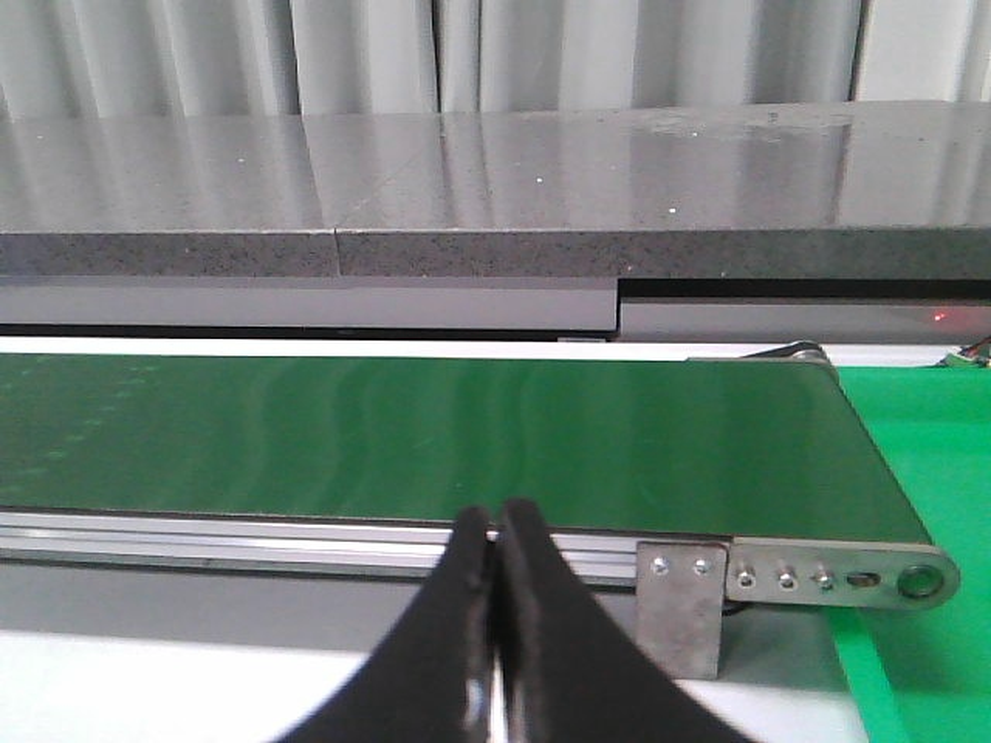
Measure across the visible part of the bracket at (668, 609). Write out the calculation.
Physical size ≈ 3.2 cm
Edge pixels: (637, 609), (721, 610)
Size in pixels = sqrt((721 - 637)^2 + (610 - 609)^2) = 84 px
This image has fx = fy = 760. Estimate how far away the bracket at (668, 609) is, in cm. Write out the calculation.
Distance from the camera = focal length * physical size / size in pixels = 760 * 3.2 / 84 = 29.0 cm
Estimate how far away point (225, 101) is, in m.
1.091
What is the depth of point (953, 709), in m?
0.291
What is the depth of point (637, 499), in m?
0.309
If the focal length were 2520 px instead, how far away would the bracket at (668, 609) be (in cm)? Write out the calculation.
Distance from the camera = focal length * physical size / size in pixels = 2520 * 3.2 / 84 = 96.0 cm
